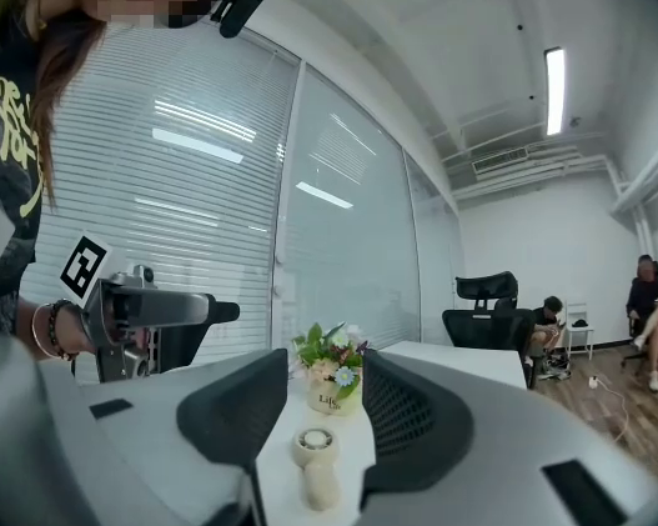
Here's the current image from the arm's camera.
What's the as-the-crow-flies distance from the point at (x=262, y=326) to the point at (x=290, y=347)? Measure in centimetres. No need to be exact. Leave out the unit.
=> 11
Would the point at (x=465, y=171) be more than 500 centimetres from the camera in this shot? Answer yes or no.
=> No.
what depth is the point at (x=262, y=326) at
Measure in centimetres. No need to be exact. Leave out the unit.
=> 52
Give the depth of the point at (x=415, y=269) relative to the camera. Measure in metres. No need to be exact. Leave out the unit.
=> 1.27
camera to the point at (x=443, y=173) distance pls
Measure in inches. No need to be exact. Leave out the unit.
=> 106
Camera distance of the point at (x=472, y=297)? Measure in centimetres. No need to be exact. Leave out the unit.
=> 91
